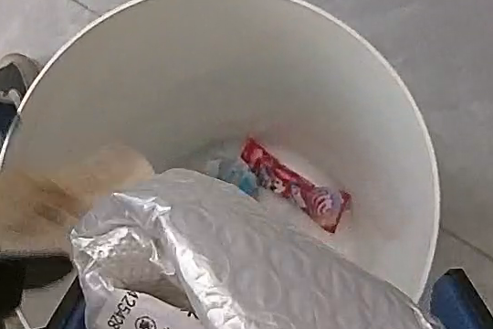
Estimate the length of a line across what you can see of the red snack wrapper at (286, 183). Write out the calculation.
Real size ≈ 11.1 cm
Endpoints: (240, 156), (342, 215)
Size in the image = √((342 - 240)² + (215 - 156)²) = 118 px
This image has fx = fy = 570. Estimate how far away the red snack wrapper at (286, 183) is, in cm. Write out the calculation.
Depth = focal length · real size / size in the image = 570 · 11.1 / 118 = 53.6 cm
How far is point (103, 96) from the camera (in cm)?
36.0
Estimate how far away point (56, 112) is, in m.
0.324
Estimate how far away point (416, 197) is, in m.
0.306
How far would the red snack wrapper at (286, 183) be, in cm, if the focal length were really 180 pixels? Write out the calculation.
Depth = focal length · real size / size in the image = 180 · 11.1 / 118 = 16.9 cm
